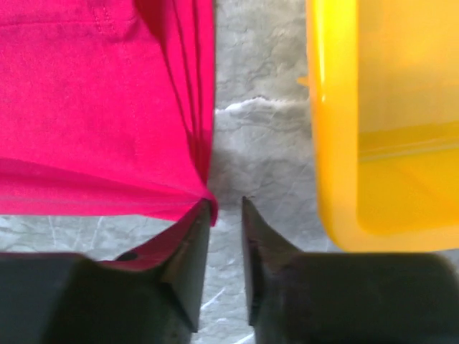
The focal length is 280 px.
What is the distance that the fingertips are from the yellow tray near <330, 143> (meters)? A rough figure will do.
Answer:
0.08 m.
